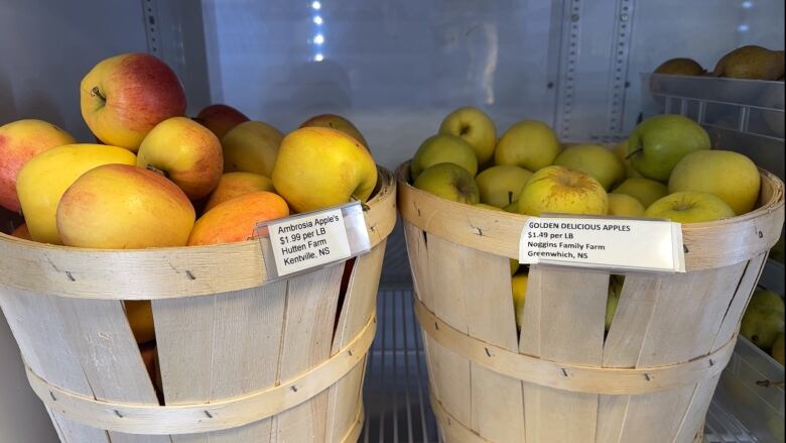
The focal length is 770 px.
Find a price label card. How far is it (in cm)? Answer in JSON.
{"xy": [604, 242], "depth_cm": 58.0}
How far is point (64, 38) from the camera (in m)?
0.787
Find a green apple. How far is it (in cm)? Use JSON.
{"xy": [689, 208], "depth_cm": 65.8}
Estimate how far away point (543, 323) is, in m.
0.628
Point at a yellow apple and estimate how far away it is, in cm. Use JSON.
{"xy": [124, 210], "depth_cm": 55.6}
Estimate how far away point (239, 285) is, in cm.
53.9
